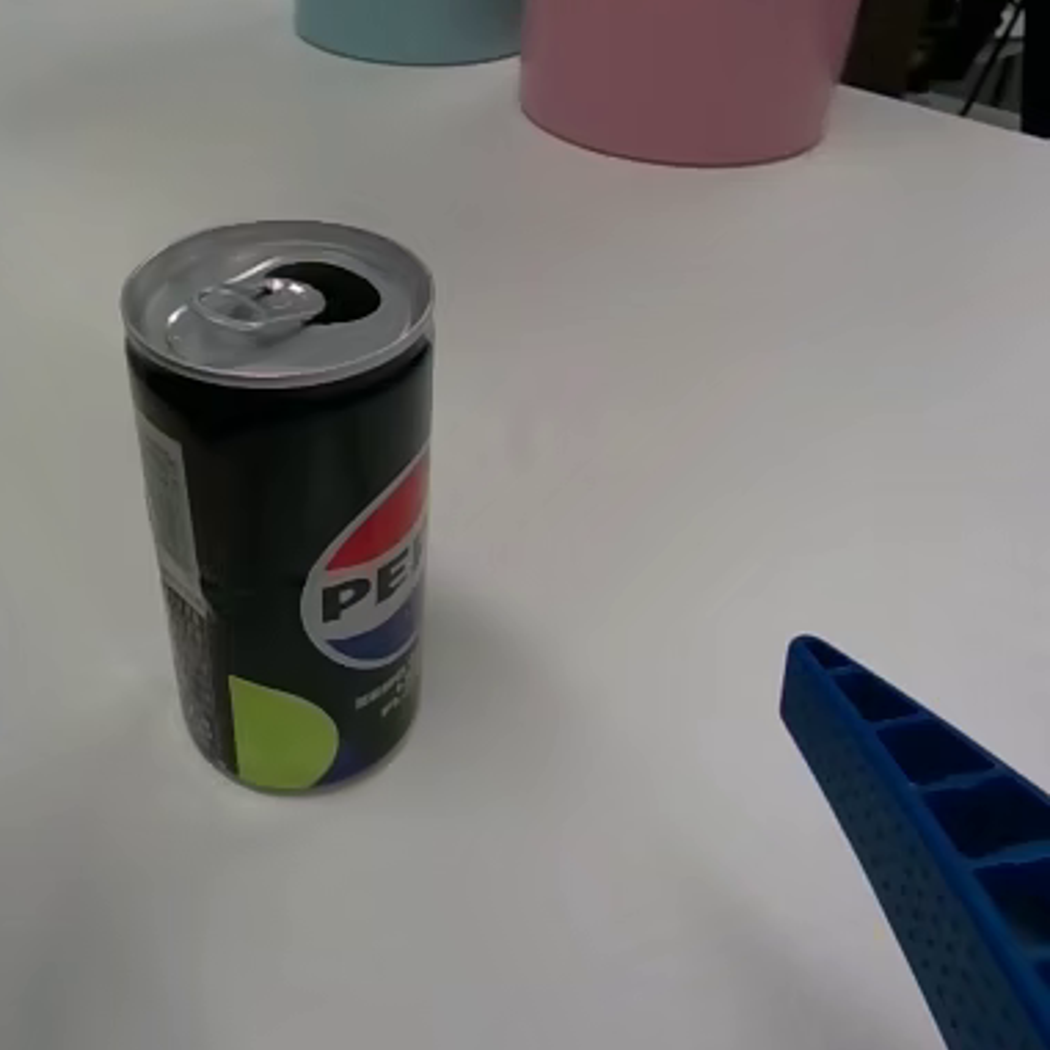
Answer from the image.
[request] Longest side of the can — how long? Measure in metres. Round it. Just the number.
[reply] 0.11
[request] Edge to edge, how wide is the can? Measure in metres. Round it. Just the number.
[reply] 0.05
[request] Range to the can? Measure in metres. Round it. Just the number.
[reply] 0.18
